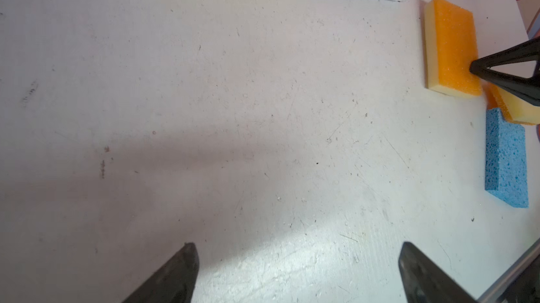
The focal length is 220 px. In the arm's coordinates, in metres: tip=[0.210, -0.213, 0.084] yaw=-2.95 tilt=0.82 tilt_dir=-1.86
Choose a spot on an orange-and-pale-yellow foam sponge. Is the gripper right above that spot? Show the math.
Orange-and-pale-yellow foam sponge: at (449, 21)
Spot straight below the gripper: (250, 230)
Gap right in the image ≈ 0.247 m
Gap up in the image ≈ 0.229 m
Image right, in the arm's axes = (cos(yaw), sin(yaw)) = (cos(-2.95), sin(-2.95)) = (-0.982, -0.190)
Image up, in the arm's axes = (-sin(yaw), cos(yaw)) = (0.190, -0.982)
Move = gap right × image right + gap up × image up = 0.247 × (-0.982, -0.190) + 0.229 × (0.190, -0.982) = (-0.199, -0.272) m
Goal = tip + move = (0.210, -0.213) + (-0.199, -0.272) = (0.011, -0.485) m
Length of the move = √((-0.199)² + (-0.272)²) = 0.337 m
Lined up (within 0.02 m)? 0.337 ≥ 0.02, so no
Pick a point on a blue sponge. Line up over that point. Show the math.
Blue sponge: at (505, 143)
Spot straight below the gripper: (250, 230)
Gap right in the image ≈ 0.361 m
Gap up in the image ≈ 0.085 m
Image right, in the arm's axes = (cos(yaw), sin(yaw)) = (cos(-2.95), sin(-2.95)) = (-0.982, -0.190)
Image up, in the arm's axes = (-sin(yaw), cos(yaw)) = (0.190, -0.982)
Move = gap right × image right + gap up × image up = 0.361 × (-0.982, -0.190) + 0.085 × (0.190, -0.982) = (-0.338, -0.152) m
Goal = tip + move = (0.210, -0.213) + (-0.338, -0.152) = (-0.128, -0.365) m
Length of the move = √((-0.338)² + (-0.152)²) = 0.371 m
Lined up before moving (within 0.02 m)? 0.371 ≥ 0.02, so no
